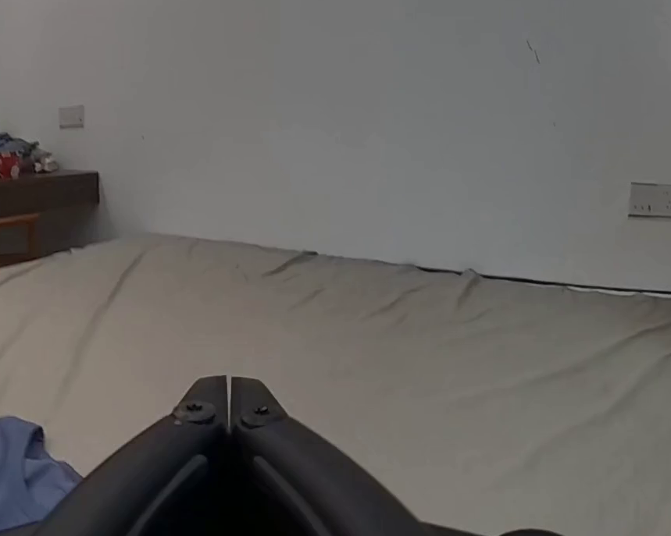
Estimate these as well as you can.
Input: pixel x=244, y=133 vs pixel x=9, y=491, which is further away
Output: Pixel x=244, y=133.
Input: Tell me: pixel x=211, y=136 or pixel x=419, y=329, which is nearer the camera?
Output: Pixel x=419, y=329.
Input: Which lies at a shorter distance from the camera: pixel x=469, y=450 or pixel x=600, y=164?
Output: Pixel x=469, y=450.
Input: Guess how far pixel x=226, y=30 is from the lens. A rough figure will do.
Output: 1.32 m.
